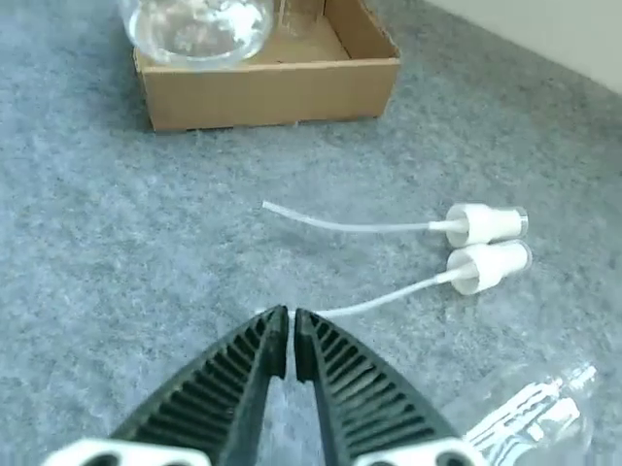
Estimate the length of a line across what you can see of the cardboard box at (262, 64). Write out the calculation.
Real size ≈ 15.4 cm
Edge pixels: (138, 73), (398, 55)
Size in the image = √((398 - 138)² + (73 - 55)²) = 261 px
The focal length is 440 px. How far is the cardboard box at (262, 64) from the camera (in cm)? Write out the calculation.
Depth = focal length · real size / size in the image = 440 · 15.4 / 261 = 26.0 cm
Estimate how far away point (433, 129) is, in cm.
30.3
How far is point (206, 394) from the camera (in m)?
0.091
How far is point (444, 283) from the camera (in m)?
0.228
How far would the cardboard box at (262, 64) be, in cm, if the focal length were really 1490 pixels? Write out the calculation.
Depth = focal length · real size / size in the image = 1490 · 15.4 / 261 = 87.9 cm
